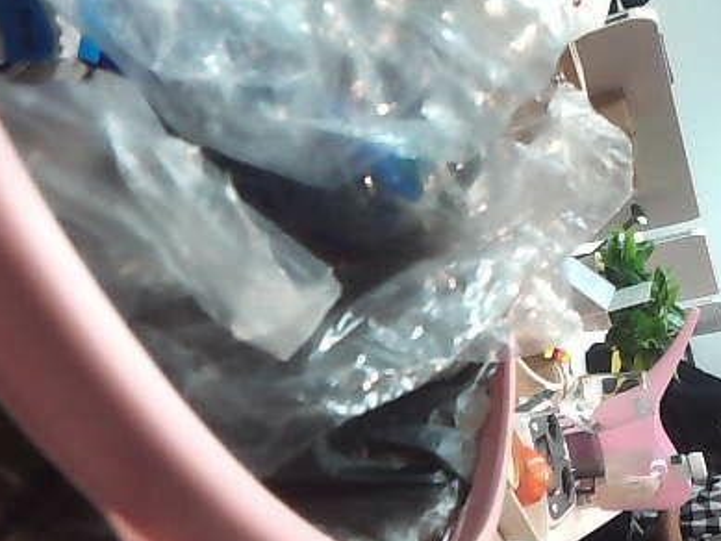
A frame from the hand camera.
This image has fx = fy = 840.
Q: Distance of the spot at pixel column 519, row 341 from the lens? Tell me briefly.
A: 8.5 inches.
Q: Identify the one closer to the camera: the spot at pixel column 119, row 252 or the spot at pixel column 581, row 304. Tell me briefly.
A: Looks like the spot at pixel column 119, row 252.
Q: Depth-wise, the spot at pixel column 341, row 404 or the spot at pixel column 662, row 95: which comes first? Tell me briefly.
A: The spot at pixel column 341, row 404, I think.
Q: how far away is the spot at pixel column 197, row 258 from the camera in this shot
Tell me briefly.
A: 5.1 inches or so.
Q: Checking: how far is the spot at pixel column 301, row 480 from my camera right now? Tell me briefly.
A: Close to 7.5 inches.
Q: From the spot at pixel column 581, row 304, how far is the spot at pixel column 119, row 252? Tell me briefly.
A: Somewhere around 52.7 inches.
